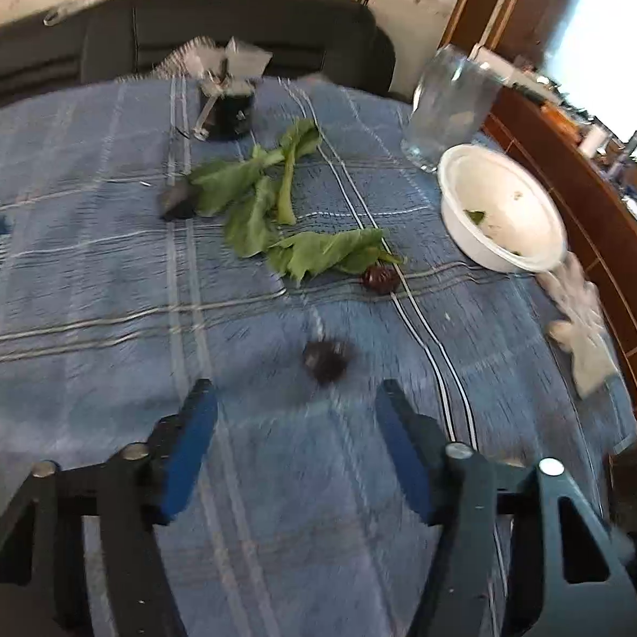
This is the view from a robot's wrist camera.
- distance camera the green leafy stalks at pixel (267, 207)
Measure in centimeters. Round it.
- 24cm.
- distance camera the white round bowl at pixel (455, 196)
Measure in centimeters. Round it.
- 27cm.
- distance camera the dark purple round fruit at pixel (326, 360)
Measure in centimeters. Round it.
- 18cm.
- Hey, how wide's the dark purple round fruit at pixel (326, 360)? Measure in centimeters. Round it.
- 3cm or so.
